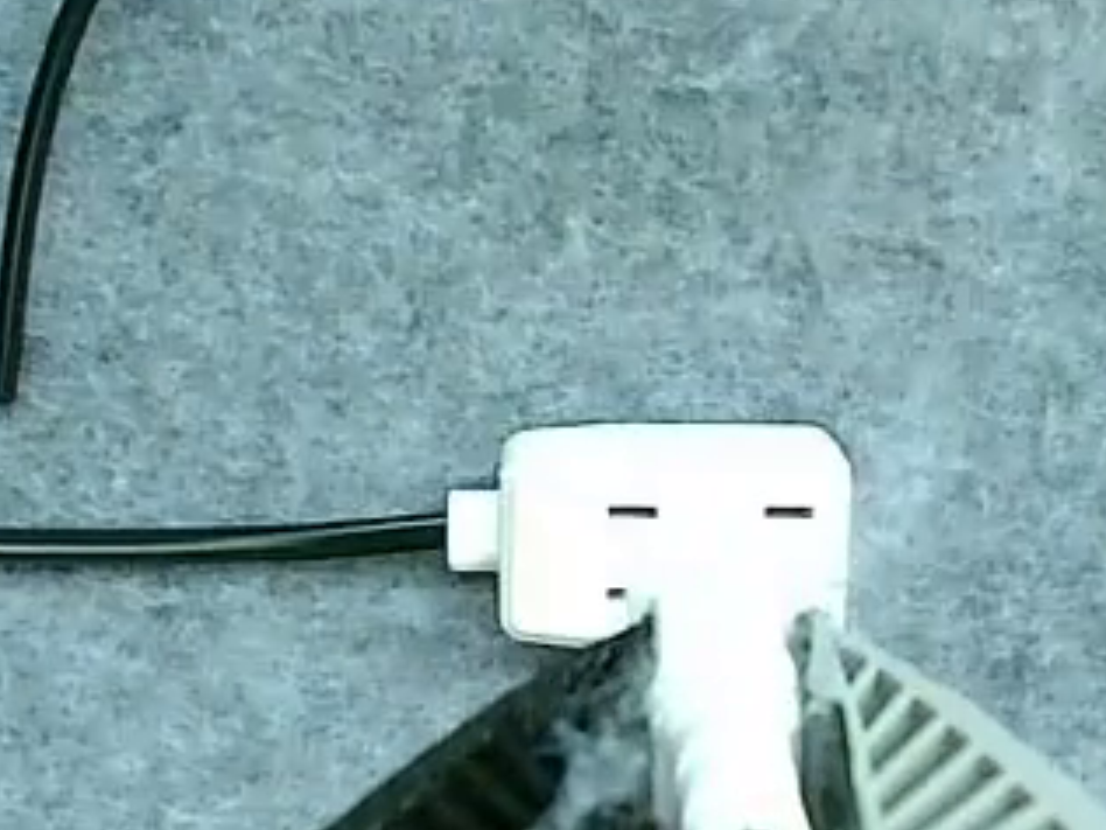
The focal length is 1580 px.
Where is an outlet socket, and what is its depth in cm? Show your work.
Location: (670, 520)
Endpoints: (449, 535), (848, 535)
Size in pixels = 848 - 449 = 399 px
Actual size ≈ 5.6 cm
Distance from the camera = focal length × actual size / size in pixels = 1580 × 5.6 / 399 = 22.2 cm
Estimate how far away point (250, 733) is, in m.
0.233
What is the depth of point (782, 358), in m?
0.236
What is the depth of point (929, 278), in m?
0.238
